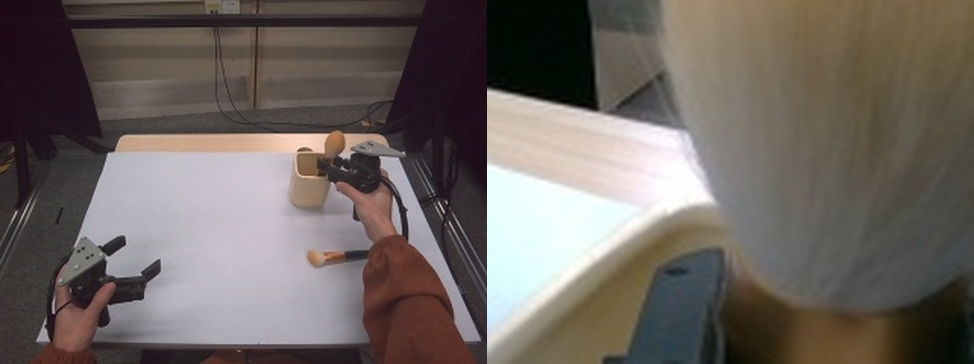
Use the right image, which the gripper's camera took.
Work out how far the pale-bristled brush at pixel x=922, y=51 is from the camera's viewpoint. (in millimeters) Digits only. 60
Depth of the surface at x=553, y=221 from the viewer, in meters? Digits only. 0.363
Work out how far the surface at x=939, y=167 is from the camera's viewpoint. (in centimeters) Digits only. 6.6
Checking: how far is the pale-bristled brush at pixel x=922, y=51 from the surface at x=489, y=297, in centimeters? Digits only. 29.0
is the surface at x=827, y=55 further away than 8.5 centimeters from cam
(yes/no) No.
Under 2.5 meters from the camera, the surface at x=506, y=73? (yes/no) Yes.
